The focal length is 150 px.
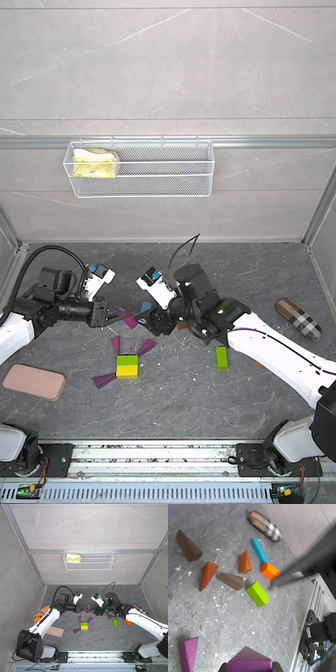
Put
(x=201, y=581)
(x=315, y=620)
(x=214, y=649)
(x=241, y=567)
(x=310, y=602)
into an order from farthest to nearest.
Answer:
(x=310, y=602)
(x=315, y=620)
(x=241, y=567)
(x=201, y=581)
(x=214, y=649)

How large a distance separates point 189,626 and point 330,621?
16.03 inches

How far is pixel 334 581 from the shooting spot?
0.149 metres

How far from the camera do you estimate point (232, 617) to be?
34.7 cm

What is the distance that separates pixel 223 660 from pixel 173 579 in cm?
18.2

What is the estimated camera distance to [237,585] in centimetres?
36.8

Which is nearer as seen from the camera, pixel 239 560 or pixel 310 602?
pixel 239 560

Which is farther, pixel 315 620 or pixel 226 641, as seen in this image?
pixel 315 620

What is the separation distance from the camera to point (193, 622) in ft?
0.926

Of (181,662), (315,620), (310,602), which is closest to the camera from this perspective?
(181,662)

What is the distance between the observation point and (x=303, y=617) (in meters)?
0.562

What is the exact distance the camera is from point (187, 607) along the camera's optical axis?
0.284 metres

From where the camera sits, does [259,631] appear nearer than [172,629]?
No

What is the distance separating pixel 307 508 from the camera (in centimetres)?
64.0

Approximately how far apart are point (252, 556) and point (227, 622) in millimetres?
233

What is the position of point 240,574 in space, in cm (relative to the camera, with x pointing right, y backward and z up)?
(-3.3, -41.4, 3.5)

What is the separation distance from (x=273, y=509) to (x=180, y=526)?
1.643ft

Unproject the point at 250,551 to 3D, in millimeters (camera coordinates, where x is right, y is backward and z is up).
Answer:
(-6, -483, 111)

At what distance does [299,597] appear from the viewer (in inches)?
23.43

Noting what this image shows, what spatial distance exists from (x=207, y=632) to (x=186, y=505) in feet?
0.986

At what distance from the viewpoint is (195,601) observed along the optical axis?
11.83 inches

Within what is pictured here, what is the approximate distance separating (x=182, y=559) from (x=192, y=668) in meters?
0.204

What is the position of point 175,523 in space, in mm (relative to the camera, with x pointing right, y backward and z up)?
(-174, -333, 136)
